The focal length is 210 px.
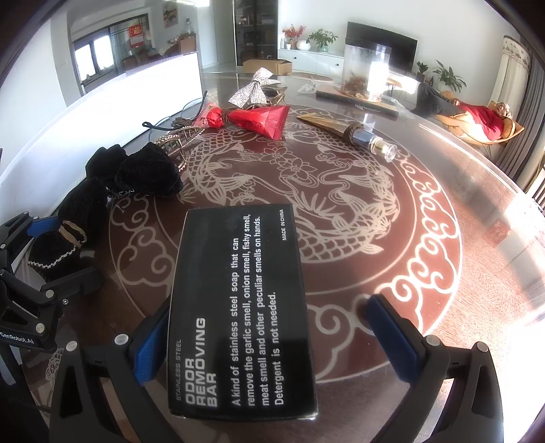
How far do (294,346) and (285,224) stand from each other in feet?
0.185

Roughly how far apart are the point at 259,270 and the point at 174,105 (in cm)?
33.7

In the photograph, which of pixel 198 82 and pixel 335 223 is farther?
pixel 198 82

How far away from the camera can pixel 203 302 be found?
0.079 metres

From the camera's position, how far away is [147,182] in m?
0.138

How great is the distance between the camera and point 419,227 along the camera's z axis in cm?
14.6

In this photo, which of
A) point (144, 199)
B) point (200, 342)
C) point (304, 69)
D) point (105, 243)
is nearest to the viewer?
point (200, 342)

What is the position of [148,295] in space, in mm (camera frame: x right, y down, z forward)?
(-83, 40, 114)

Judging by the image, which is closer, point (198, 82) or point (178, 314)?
point (178, 314)

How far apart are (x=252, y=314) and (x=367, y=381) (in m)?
0.077

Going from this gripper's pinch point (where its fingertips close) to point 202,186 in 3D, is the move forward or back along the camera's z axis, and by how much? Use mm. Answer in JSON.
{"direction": "forward", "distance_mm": 41}

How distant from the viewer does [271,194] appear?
16.4 cm

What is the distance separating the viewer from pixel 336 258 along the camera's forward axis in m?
0.131

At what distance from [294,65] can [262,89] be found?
2.910 metres

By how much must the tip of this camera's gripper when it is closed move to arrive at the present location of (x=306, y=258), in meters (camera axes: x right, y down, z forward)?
(0.018, -0.022, 0.002)

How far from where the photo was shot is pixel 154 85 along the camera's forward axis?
216 millimetres

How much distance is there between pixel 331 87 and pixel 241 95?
0.230 metres

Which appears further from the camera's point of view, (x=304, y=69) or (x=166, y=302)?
(x=304, y=69)

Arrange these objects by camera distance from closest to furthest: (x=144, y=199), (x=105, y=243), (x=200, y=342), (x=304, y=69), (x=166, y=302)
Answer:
(x=200, y=342), (x=166, y=302), (x=105, y=243), (x=144, y=199), (x=304, y=69)

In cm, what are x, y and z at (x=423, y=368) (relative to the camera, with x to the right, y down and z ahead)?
(5.1, 4.6, 4.8)

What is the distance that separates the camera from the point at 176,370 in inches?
2.40

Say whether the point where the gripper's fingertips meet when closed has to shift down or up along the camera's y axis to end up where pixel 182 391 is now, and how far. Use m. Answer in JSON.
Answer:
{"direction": "down", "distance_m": 0.022}

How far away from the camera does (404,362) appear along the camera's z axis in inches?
2.38

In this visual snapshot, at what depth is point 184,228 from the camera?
10.1 centimetres

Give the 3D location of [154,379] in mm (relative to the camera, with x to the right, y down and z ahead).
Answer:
(-69, 83, 83)

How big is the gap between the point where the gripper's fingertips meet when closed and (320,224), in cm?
5.6

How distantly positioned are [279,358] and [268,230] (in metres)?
0.058
